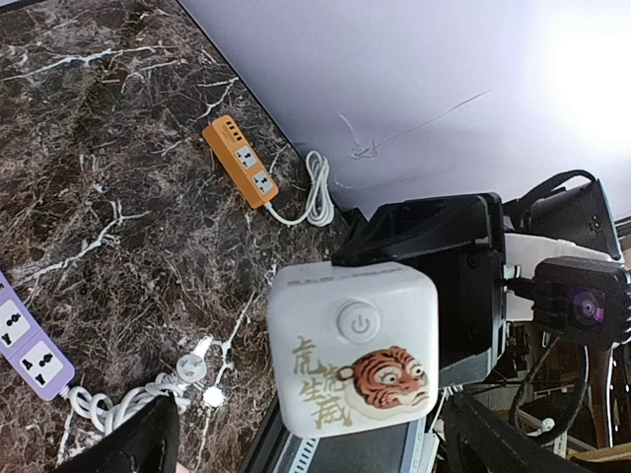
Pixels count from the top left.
Using the usual image convention with the origin at the top-left corner, which has a smaller row index: the purple power strip or the marble?
1: the marble
2: the purple power strip
Answer:
1
Which gripper side, left or right, should face away from the purple power strip for a sideways push, as the camera sees it?
1: right
2: left
Answer:
1
To keep a napkin apart from the marble, which side of the photo, right or left, should it be placed on?
1: right
2: left
Answer:
1
Which direction, right or left, is a sideways-moving arm going if it passes over the purple power strip before the marble?
1: right
2: left
Answer:
1
